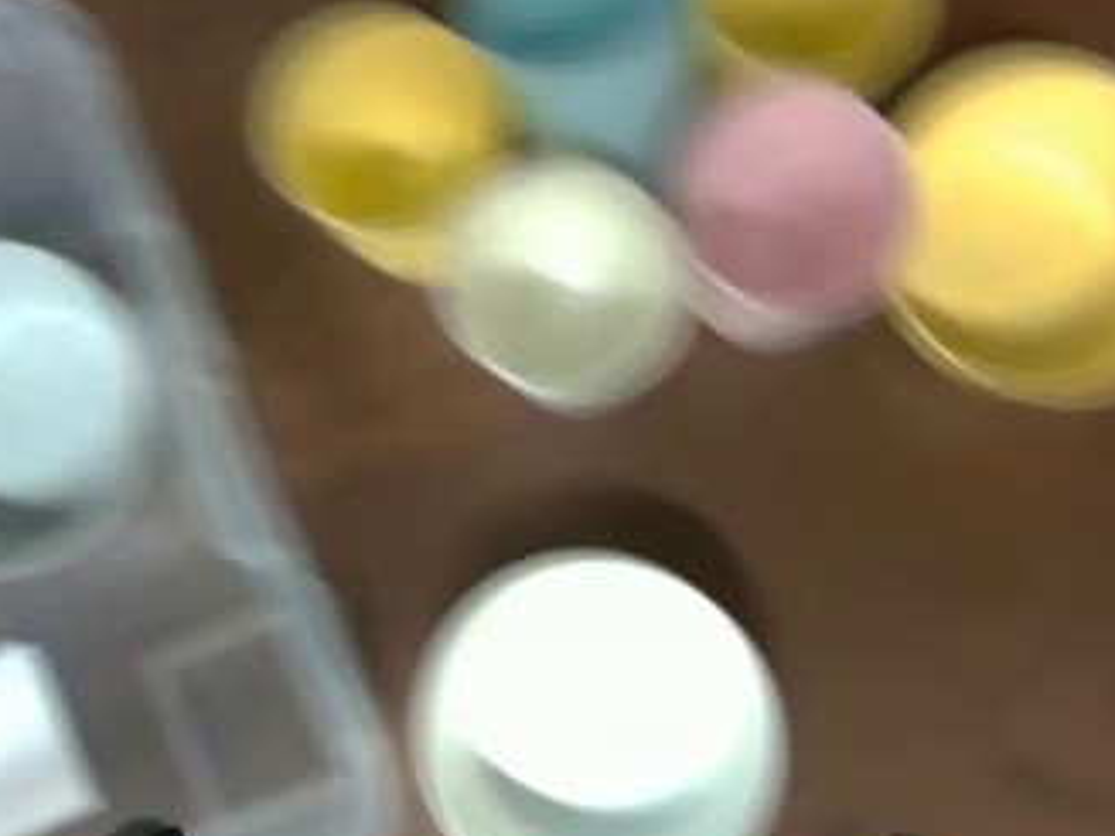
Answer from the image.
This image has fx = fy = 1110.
For my lab report, what is the width of the pink cup at (x=792, y=179)? Report lengths in inches. Leave out the unit.
2.8
Between the pink cup at (x=792, y=179) and the yellow bowl at (x=1065, y=278), which is further from where the shot was taken?
yellow bowl
